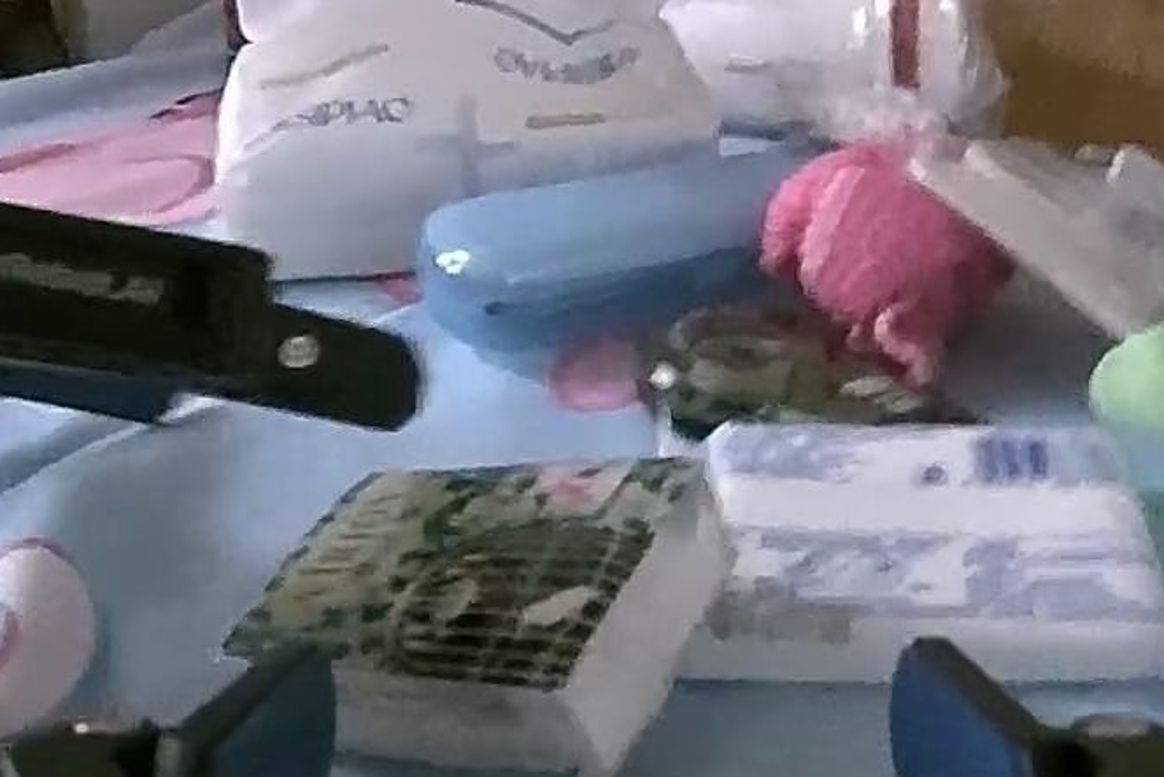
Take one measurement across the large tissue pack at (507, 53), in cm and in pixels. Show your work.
Actual size ≈ 14.4 cm
Edge pixels: (235, 53), (682, 53)
Size in pixels = 682 - 235 = 447 px
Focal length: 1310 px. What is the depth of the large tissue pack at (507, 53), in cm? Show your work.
Distance = focal length × actual size / size in pixels = 1310 × 14.4 / 447 = 42.2 cm
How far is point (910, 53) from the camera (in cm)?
49.4
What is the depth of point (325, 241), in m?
0.39
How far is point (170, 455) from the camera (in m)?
0.31
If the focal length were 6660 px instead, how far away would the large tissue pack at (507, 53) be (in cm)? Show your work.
Distance = focal length × actual size / size in pixels = 6660 × 14.4 / 447 = 214.6 cm
